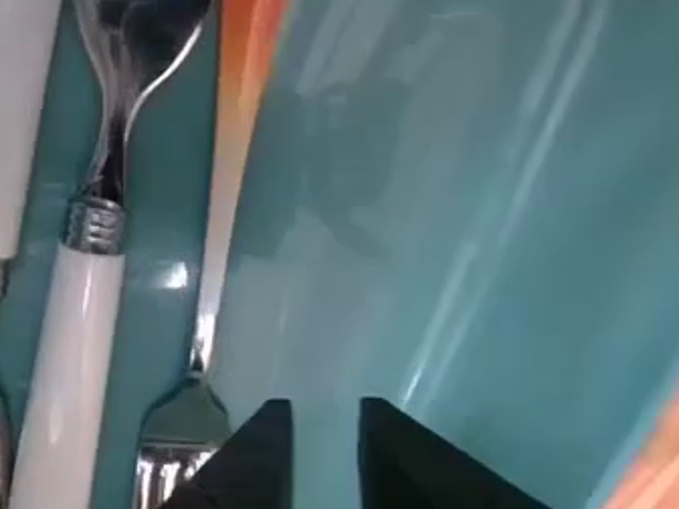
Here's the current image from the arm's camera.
> Distance, please: fingertips to the orange-handled fork at (225, 211).
1. 5.1 cm
2. 8.1 cm
1
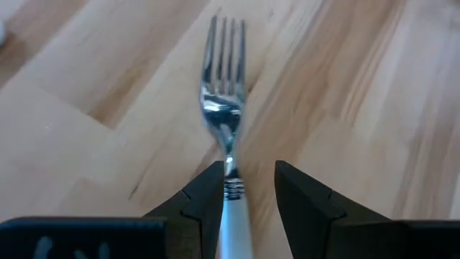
> Distance, please: fingertips to the white-handled fork at (226, 137).
2.1 cm.
